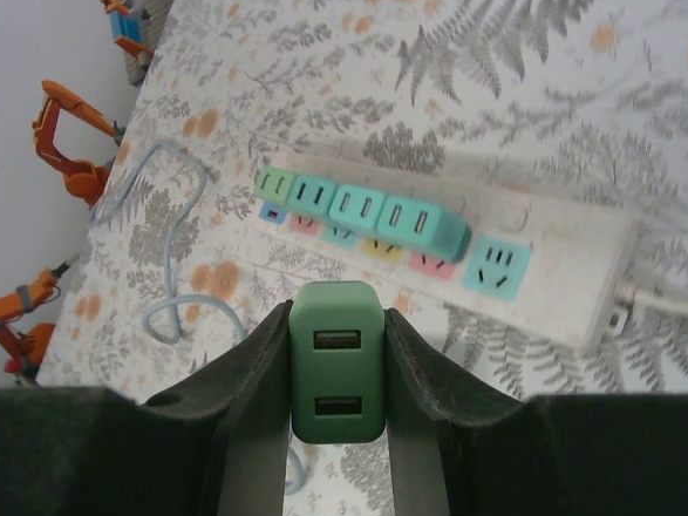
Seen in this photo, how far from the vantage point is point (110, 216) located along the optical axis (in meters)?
0.681

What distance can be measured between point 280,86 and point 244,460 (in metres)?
0.494

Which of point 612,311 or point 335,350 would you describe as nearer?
point 335,350

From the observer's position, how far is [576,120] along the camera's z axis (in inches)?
11.73

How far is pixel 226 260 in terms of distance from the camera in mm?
485

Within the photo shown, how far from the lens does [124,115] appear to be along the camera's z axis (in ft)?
2.591

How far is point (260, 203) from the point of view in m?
0.472

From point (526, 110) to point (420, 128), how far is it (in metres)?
0.085

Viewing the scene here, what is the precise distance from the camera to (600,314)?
0.782 ft

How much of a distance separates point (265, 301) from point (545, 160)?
267mm

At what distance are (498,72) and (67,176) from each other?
27.25 inches

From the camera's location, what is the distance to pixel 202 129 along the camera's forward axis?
0.581 meters

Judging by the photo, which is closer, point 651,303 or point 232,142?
point 651,303

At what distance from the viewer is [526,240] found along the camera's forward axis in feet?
0.879

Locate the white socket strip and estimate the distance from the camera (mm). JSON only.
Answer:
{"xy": [577, 285], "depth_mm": 246}

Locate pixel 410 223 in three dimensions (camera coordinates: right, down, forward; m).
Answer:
(0.038, -0.020, 0.265)

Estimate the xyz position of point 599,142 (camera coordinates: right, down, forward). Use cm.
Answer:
(16.0, -7.2, 28.6)

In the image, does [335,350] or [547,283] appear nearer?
[335,350]

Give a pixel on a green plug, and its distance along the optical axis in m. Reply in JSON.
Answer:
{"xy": [336, 382], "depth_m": 0.121}
